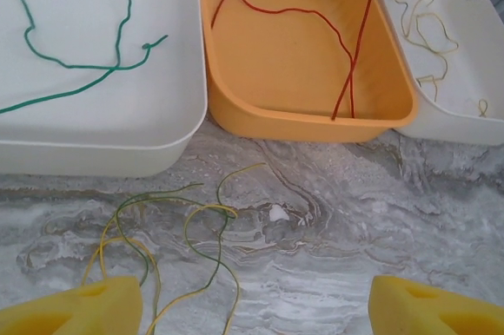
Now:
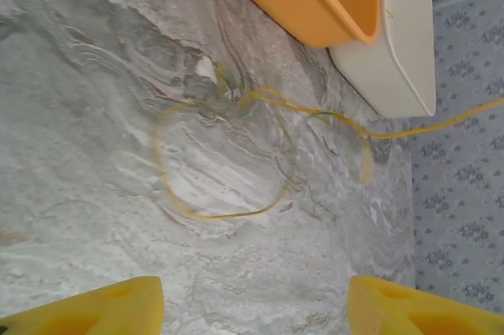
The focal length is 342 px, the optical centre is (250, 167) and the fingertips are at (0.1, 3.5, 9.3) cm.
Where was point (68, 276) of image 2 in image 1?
out of view
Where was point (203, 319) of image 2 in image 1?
out of view
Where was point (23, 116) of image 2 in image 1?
[174, 305]
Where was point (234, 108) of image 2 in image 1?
[310, 230]
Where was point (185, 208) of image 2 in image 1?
[293, 324]
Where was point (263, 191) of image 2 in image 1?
[361, 284]
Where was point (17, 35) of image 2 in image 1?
[160, 260]
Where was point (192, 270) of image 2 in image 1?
out of view
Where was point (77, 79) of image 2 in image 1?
[196, 268]
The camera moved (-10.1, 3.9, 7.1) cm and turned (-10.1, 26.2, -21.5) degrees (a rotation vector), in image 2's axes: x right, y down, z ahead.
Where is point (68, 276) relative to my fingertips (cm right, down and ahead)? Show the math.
Same point in image 1: out of view, so can't triangulate
Depth ≈ 16.7 cm
Right of the camera = (x - centre x) × depth / focal length = (68 - 250) × 16.7 / 342 = -8.9 cm
Down from the camera = (y - centre y) × depth / focal length = (276 - 167) × 16.7 / 342 = 5.3 cm
Offset = (right, down, depth) - fingertips = (-8.9, 5.3, 16.7) - (0.1, 3.5, 9.3) = (-9.0, 1.8, 7.4) cm
Between the fingers? no
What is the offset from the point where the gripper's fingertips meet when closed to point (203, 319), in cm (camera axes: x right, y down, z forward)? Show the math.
Same point in image 1: out of view, so can't triangulate
Depth ≈ 23.3 cm
Right of the camera = (x - centre x) × depth / focal length = (203 - 250) × 23.3 / 342 = -3.2 cm
Down from the camera = (y - centre y) × depth / focal length = (319 - 167) × 23.3 / 342 = 10.4 cm
Offset = (right, down, depth) - fingertips = (-3.2, 10.4, 23.3) - (0.1, 3.5, 9.3) = (-3.3, 6.9, 14.0) cm
Between the fingers? no
